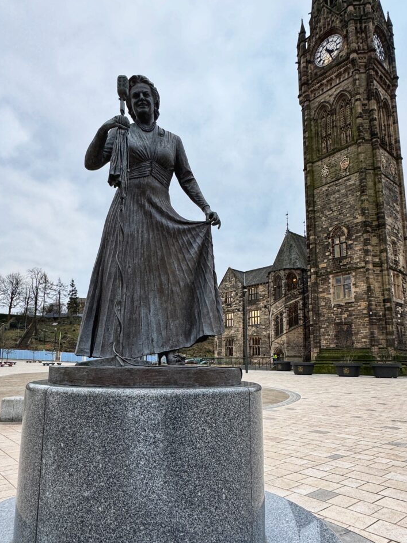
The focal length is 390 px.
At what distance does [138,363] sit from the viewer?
2.53m

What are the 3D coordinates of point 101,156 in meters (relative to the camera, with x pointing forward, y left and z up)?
(3.07, 0.80, 0.87)

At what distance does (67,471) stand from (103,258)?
1602mm

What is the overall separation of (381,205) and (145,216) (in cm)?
2941

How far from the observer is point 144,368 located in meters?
2.03

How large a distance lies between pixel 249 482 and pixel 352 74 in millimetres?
36043

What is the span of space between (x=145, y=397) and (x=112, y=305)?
43.7 inches

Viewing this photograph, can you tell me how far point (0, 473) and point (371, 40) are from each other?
3724cm

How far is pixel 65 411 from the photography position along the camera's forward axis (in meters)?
1.77

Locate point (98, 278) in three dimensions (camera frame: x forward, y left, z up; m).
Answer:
(2.92, 0.80, -0.06)

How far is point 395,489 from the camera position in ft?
13.9

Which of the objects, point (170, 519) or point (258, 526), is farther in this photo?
point (258, 526)

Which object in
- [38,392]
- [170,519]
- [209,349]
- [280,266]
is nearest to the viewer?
[170,519]

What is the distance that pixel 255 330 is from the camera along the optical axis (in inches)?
1715

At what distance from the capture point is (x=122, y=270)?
106 inches

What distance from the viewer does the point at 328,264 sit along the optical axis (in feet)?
99.8

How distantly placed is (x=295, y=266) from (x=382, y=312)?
14430 millimetres

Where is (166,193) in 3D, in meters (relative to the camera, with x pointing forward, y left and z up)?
(3.12, 0.30, 0.60)

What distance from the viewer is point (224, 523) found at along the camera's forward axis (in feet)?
5.72

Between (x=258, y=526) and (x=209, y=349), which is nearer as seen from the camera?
(x=258, y=526)

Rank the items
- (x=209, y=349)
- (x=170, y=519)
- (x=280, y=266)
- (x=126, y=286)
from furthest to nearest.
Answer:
(x=209, y=349), (x=280, y=266), (x=126, y=286), (x=170, y=519)

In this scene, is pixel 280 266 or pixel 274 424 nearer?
pixel 274 424

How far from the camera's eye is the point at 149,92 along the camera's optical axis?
3.12 metres
